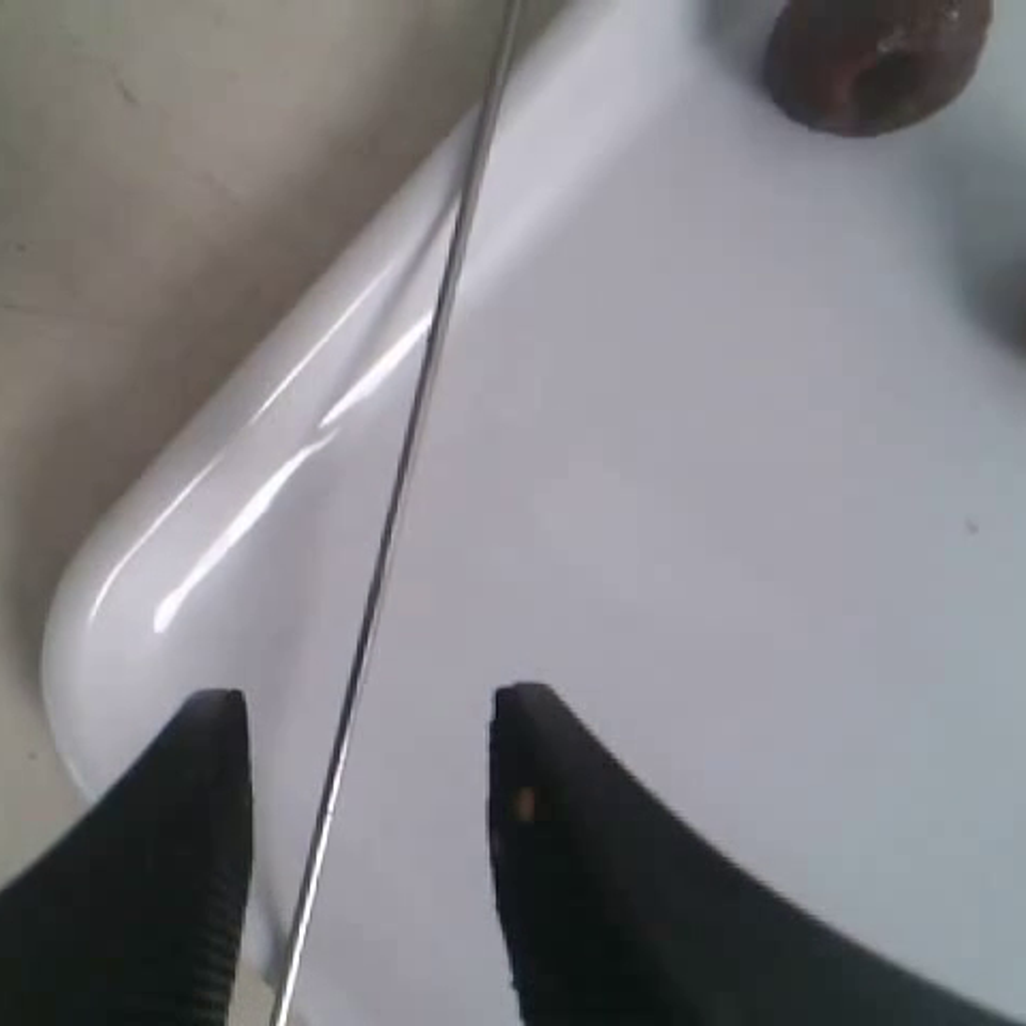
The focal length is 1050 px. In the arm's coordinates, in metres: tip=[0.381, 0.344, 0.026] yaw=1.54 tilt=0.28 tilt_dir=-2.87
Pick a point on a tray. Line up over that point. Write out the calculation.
Tray: at (732, 486)
Spot straight below the gripper: (388, 673)
Gap right in the image ≈ 0.049 m
Gap up in the image ≈ 0.030 m
Image right, in the arm's axes = (cos(yaw), sin(yaw)) = (cos(1.54), sin(1.54)) = (0.031, 1.000)
Image up, in the arm's axes = (-sin(yaw), cos(yaw)) = (-1.000, 0.031)
Move = gap right * image right + gap up * image up = 0.049 * (0.031, 1.000) + 0.030 * (-1.000, 0.031) = (-0.028, 0.050) m
Target = tip + move = (0.381, 0.344) + (-0.028, 0.050) = (0.353, 0.394) m
Length of the move = sqrt((-0.028)^2 + 0.050^2) = 0.057 m
Lined up to begin with (within 0.02 m)? 0.057 >= 0.02, so no
